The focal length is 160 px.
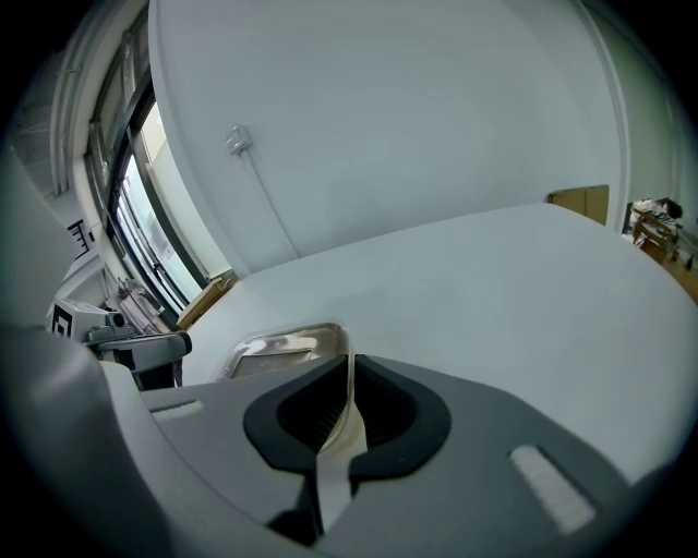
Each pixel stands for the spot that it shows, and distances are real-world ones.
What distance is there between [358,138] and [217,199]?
2.019 ft

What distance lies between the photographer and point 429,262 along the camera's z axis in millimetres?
286

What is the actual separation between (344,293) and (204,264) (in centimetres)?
158.5

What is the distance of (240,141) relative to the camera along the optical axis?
0.41 metres

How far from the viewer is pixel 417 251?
1.083ft

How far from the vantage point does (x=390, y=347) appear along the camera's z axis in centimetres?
18.8

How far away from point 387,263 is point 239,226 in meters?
0.65

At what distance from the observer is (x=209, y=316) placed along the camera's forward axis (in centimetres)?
49.0

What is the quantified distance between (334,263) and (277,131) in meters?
0.48

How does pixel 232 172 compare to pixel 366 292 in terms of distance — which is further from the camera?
pixel 232 172

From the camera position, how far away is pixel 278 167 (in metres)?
0.48

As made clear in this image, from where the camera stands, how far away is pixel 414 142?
1.274ft

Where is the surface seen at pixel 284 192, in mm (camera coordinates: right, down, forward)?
(-234, -296, 524)

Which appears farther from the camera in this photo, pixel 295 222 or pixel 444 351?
pixel 295 222

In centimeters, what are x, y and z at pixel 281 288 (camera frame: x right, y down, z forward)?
(-19.4, 3.6, 44.6)

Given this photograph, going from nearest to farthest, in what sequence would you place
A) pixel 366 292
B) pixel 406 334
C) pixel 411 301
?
pixel 406 334
pixel 411 301
pixel 366 292

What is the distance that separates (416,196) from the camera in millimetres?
476
